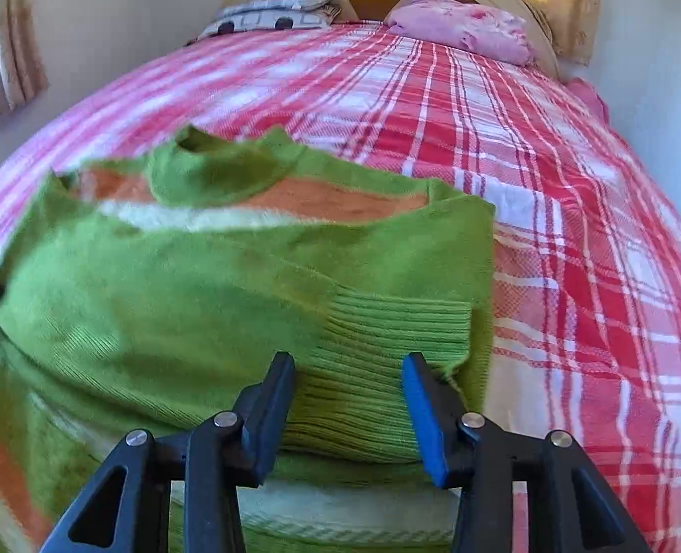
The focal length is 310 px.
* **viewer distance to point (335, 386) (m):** 0.110
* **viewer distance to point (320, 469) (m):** 0.092
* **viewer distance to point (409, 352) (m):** 0.116
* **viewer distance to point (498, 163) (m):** 0.249
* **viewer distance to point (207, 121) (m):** 0.306
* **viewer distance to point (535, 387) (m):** 0.124
